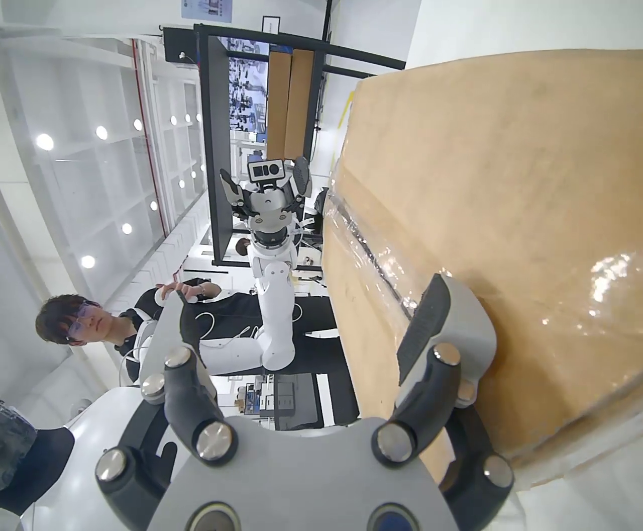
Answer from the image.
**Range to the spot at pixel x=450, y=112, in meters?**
0.113 meters

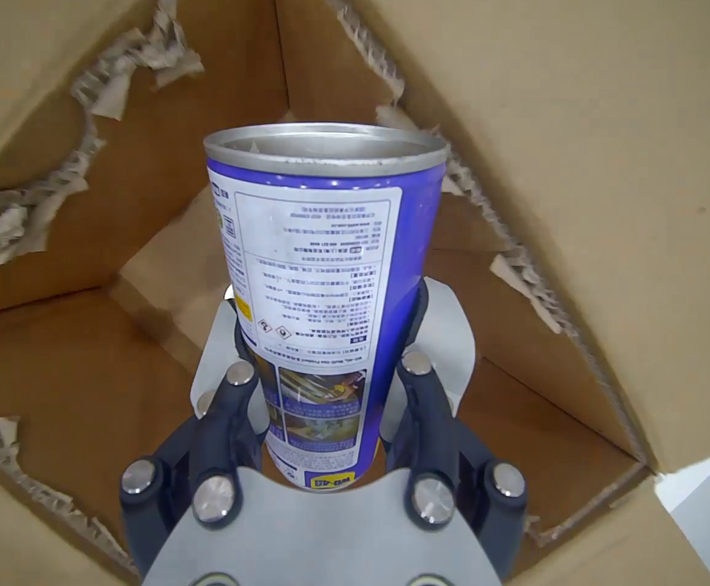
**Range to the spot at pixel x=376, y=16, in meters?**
0.091 meters

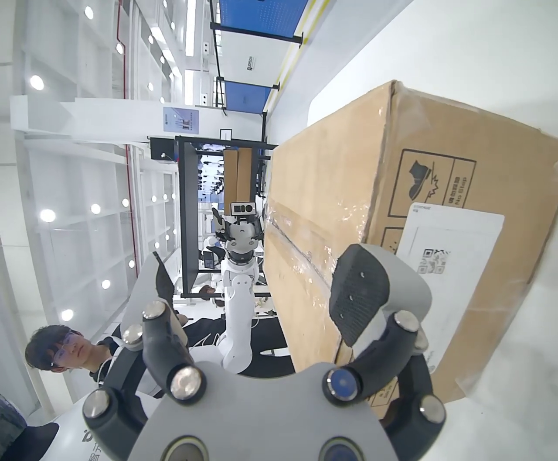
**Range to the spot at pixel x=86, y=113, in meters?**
3.311 meters

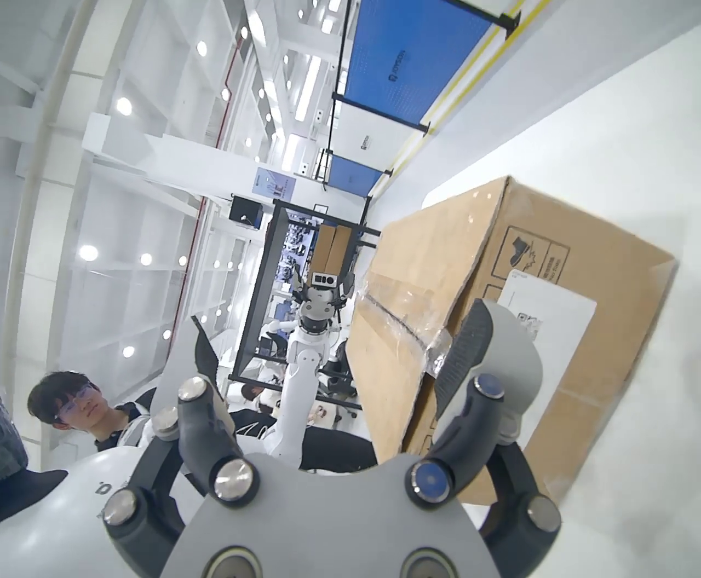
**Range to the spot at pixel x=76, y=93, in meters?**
2.576 meters

